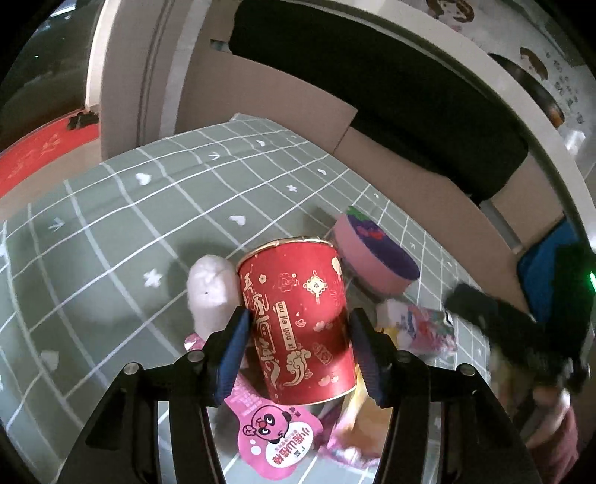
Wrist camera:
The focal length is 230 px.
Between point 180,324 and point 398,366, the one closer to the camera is point 398,366.
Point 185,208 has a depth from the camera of 7 in.
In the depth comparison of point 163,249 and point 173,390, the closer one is point 173,390.
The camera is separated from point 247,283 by 4 in.
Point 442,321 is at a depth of 8 in.
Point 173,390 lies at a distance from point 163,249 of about 5 in.
